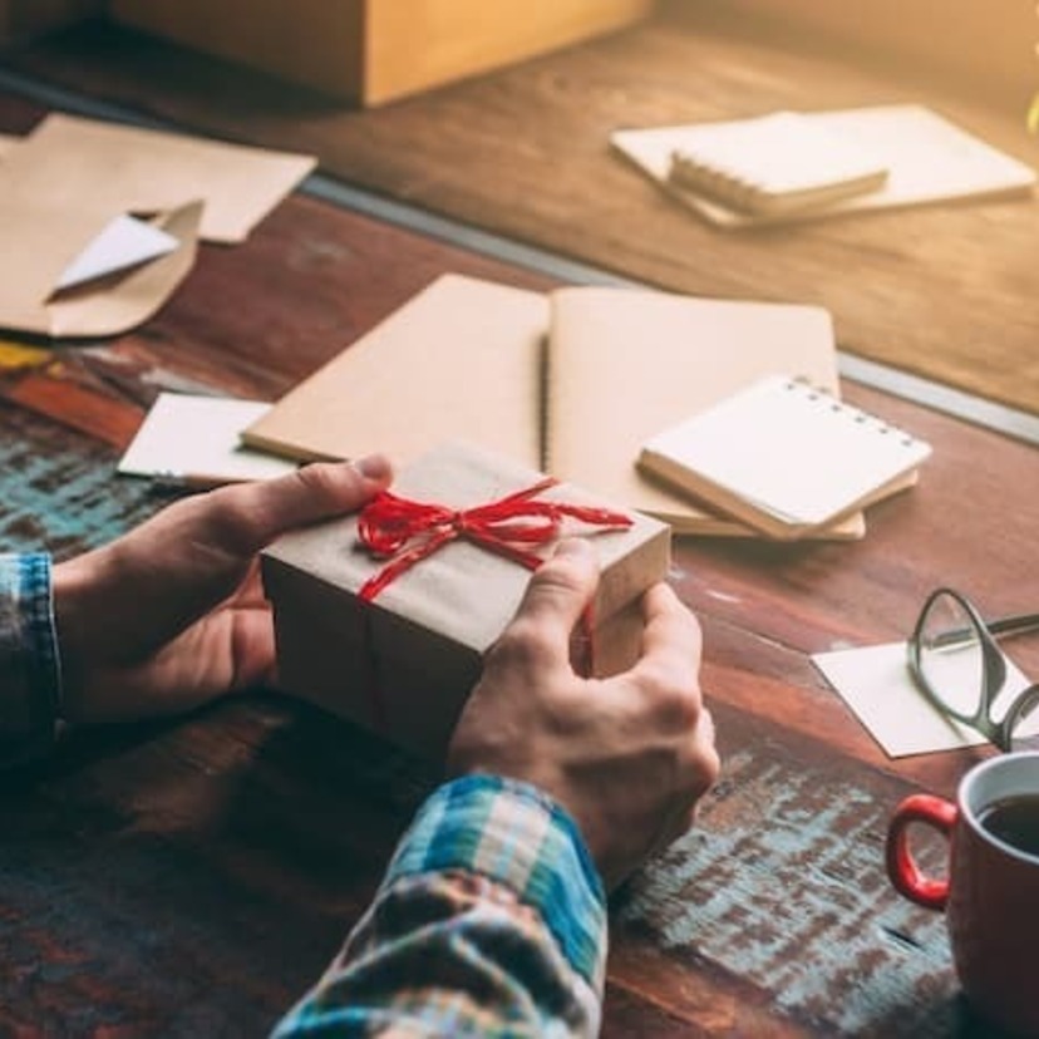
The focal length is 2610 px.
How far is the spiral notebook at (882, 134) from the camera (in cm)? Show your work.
Endpoints: (610, 136), (1034, 184)
Real size ≈ 26.2 cm
Size in the image = √((1034 − 610)² + (184 − 136)²) = 427 px
Depth = focal length × real size ÷ size in the image = 2610 × 26.2 ÷ 427 = 160.1 cm
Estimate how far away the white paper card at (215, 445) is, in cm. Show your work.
Endpoints: (124, 452), (296, 467)
Real size ≈ 8.3 cm
Size in the image = √((296 − 124)² + (467 − 452)²) = 173 px
Depth = focal length × real size ÷ size in the image = 2610 × 8.3 ÷ 173 = 125.2 cm
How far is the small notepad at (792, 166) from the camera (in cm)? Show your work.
Endpoints: (669, 176), (887, 169)
Real size ≈ 13.0 cm
Size in the image = √((887 − 669)² + (176 − 169)²) = 218 px
Depth = focal length × real size ÷ size in the image = 2610 × 13.0 ÷ 218 = 155.6 cm
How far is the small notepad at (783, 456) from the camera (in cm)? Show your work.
Endpoints: (639, 465), (929, 446)
Real size ≈ 13.7 cm
Size in the image = √((929 − 639)² + (465 − 446)²) = 291 px
Depth = focal length × real size ÷ size in the image = 2610 × 13.7 ÷ 291 = 122.9 cm
